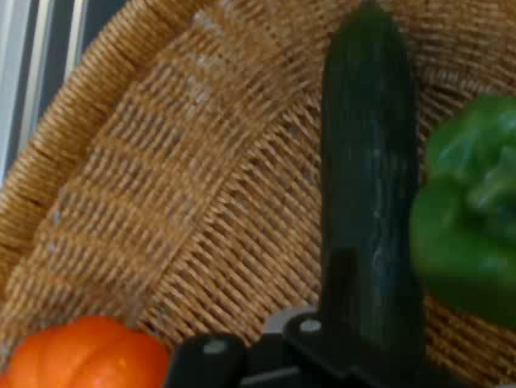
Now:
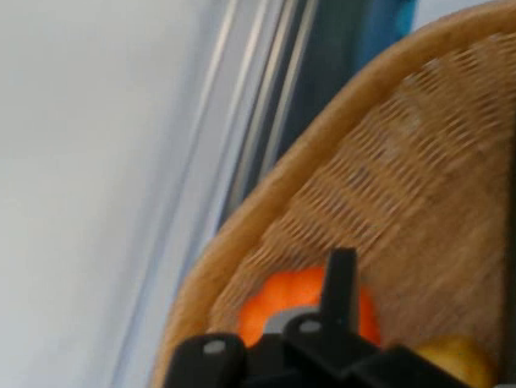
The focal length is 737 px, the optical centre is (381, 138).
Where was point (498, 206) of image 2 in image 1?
[320, 192]
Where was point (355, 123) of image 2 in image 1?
[106, 112]
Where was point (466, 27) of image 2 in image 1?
out of view
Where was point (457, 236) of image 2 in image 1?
[275, 239]
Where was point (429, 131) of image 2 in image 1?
[222, 105]
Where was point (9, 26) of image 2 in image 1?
out of view
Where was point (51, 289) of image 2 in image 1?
out of view
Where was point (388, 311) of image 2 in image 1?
hidden
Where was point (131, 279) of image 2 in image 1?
out of view
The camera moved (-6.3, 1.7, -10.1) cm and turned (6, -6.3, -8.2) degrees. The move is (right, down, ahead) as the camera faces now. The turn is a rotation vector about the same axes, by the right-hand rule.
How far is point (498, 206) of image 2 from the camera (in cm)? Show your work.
Same point in image 1: (320, 192)
Lens distortion: small
Corrected for the turn = (320, 192) rotated by (-6, 6.3, 8.2) degrees = (388, 266)
Shift in x = 388 - 498 = -110 px
Pixels from centre = 388 - 381 = 7 px
Depth = (focal length · move right - pixels from centre · move ahead) / shift = (737 · (-6.3) - 7 · (-10.1)) / (-110) = (-4643.1 - (-70.7)) / (-110) = -4572.4 / (-110) = 41.6 cm
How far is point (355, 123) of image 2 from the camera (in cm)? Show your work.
Same point in image 1: (106, 112)
Lens distortion: small
Corrected for the turn = (106, 112) rotated by (-6, 6.3, 8.2) degrees = (196, 157)
Shift in x = 196 - 355 = -159 px
Pixels from centre = 196 - 381 = -185 px
Depth = (focal length · move right - pixels from centre · move ahead) / shift = (737 · (-6.3) - (-185) · (-10.1)) / (-159) = (-4643.1 - 1868.5) / (-159) = -6511.6 / (-159) = 41.0 cm
